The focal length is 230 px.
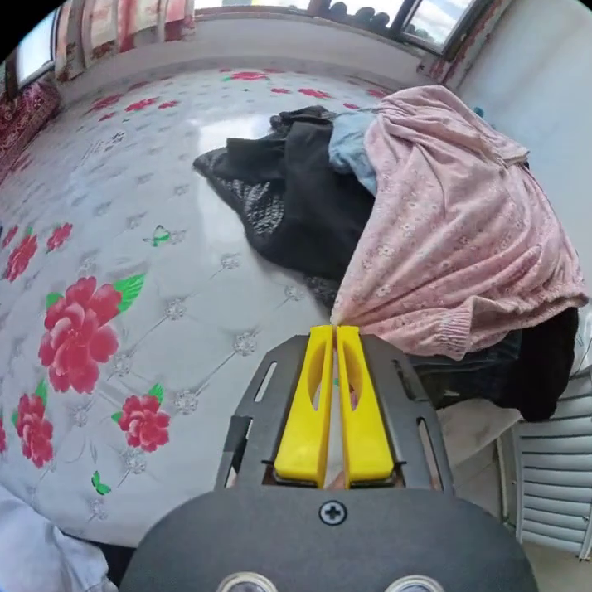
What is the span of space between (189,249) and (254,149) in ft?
0.923

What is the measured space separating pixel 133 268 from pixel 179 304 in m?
0.132

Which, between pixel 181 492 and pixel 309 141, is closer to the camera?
pixel 181 492

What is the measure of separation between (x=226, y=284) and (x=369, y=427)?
33.9 cm

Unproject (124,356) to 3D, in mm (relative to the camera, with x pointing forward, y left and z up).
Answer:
(300, 268, -80)

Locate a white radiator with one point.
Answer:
[564,466]

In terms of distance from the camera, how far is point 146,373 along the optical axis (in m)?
0.291

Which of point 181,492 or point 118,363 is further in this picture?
point 118,363

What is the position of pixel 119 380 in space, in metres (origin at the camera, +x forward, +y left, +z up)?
(0.281, 0.271, -0.113)

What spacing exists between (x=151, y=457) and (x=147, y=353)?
0.149m

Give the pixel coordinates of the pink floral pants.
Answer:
(455, 251)

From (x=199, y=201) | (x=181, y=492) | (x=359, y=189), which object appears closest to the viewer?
(x=181, y=492)

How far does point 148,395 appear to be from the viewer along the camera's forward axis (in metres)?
0.277

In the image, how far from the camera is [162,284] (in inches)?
14.15

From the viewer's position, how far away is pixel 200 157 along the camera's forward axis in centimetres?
52.9

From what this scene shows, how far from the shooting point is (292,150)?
0.379 meters

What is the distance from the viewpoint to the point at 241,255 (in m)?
0.395

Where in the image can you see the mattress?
[132, 201]

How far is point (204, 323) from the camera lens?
1.096 ft

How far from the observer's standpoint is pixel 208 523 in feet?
0.114
